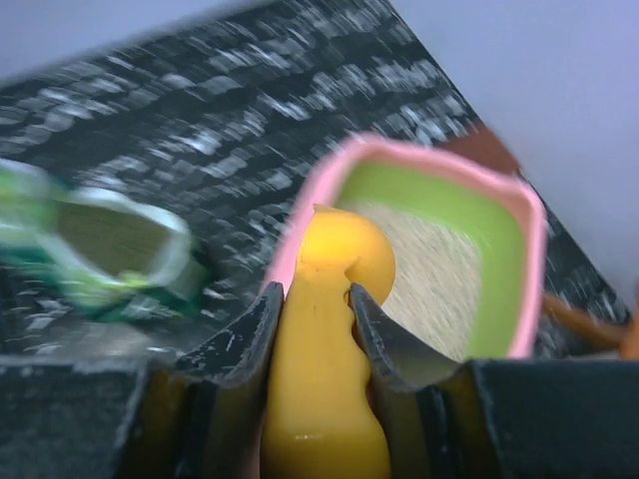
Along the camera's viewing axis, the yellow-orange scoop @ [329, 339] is 10.1 cm out.
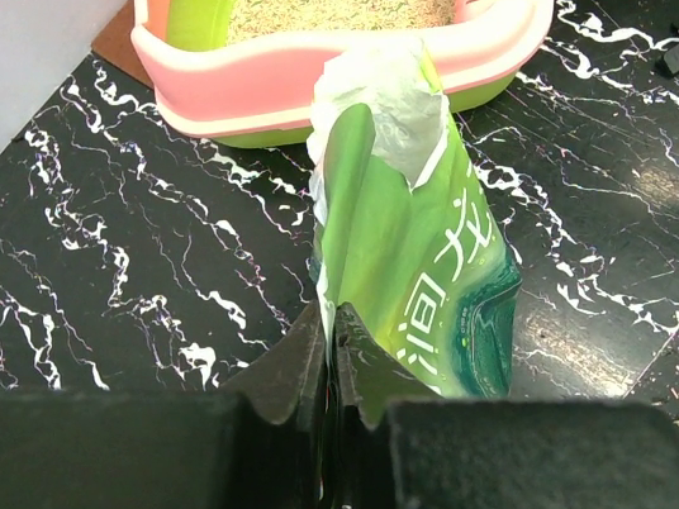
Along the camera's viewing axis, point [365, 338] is 11.3 cm out.
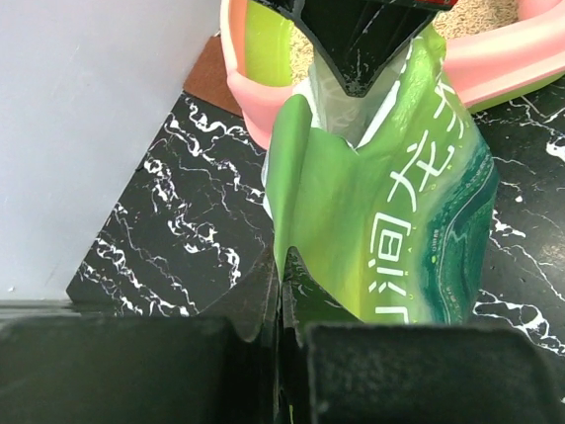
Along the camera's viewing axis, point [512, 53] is 29.6 cm out.
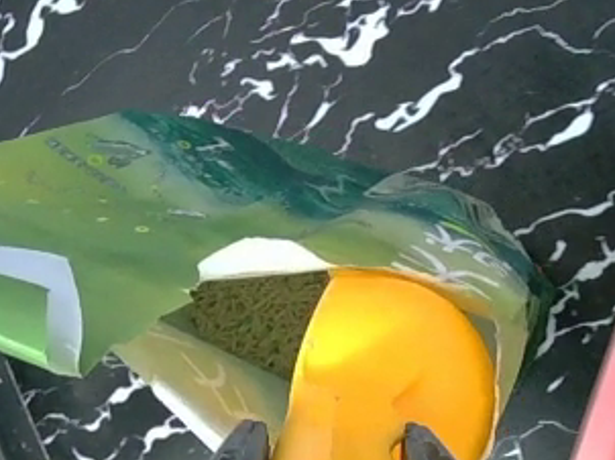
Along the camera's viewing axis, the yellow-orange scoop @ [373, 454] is 11.8 cm out.
